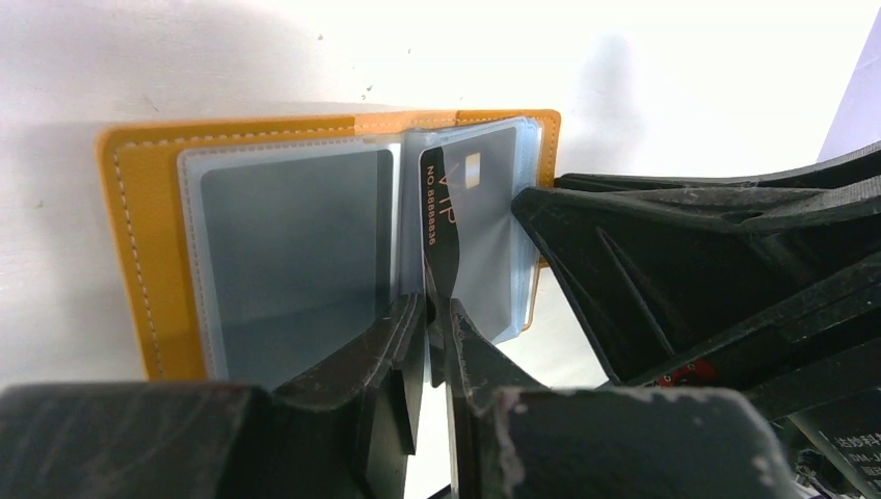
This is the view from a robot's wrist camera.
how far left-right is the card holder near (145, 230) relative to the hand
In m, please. The TCP must translate sideways to align with the card holder near (145, 230), by 0.06 metres left.
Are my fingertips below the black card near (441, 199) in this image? Yes.
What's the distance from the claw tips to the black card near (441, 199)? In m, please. The black card near (441, 199) lies roughly 0.04 metres from the fingertips.
